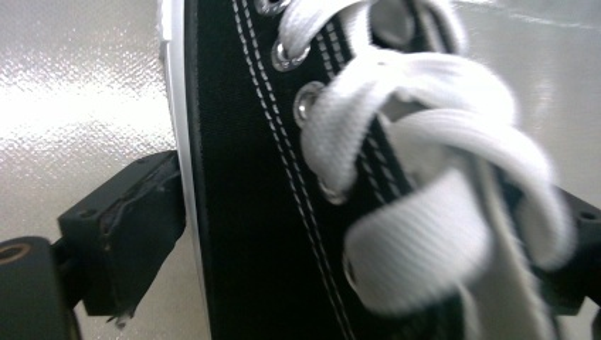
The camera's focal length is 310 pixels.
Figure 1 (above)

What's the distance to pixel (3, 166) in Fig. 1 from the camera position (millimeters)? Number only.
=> 219
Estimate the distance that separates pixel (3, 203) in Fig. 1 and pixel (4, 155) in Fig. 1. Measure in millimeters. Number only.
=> 35
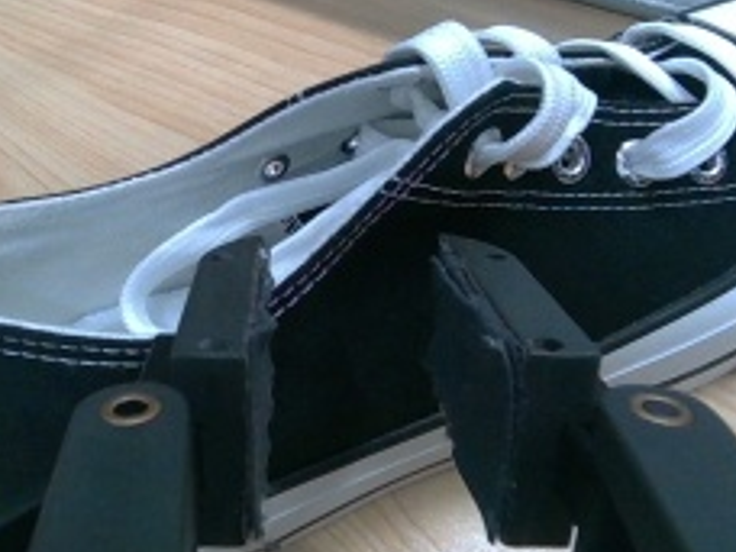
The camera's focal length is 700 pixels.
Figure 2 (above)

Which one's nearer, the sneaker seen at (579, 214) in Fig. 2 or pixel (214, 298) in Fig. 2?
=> pixel (214, 298) in Fig. 2
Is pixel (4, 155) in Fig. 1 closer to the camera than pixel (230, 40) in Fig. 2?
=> yes
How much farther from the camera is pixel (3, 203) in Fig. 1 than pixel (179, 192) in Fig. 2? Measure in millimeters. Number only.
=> 75
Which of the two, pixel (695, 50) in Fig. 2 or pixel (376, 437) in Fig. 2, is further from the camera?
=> pixel (695, 50) in Fig. 2
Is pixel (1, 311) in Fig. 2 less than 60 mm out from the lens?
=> no
